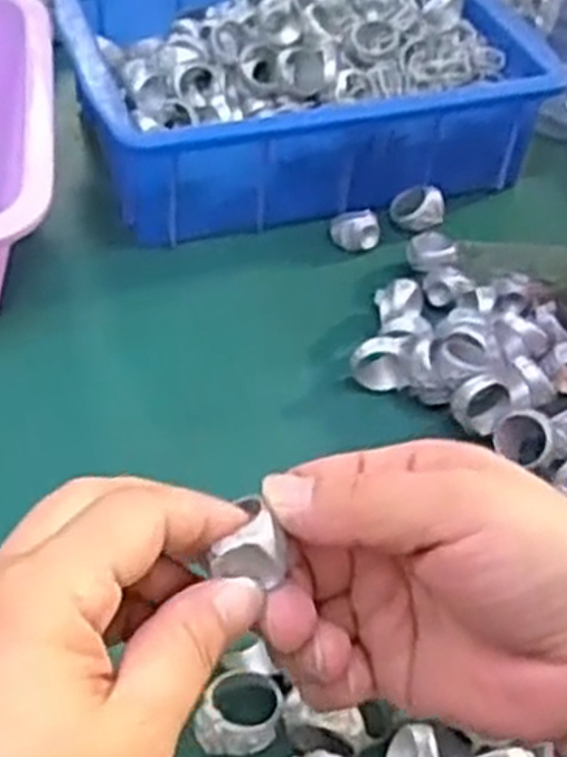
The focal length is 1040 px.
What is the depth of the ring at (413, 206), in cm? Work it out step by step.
Endpoints: (388, 209), (446, 209)
Physical size ≈ 3.0 cm
Size in pixels = 446 - 388 = 58 px
Depth = focal length · physical size / size in pixels = 1040 · 3.0 / 58 = 53.8 cm
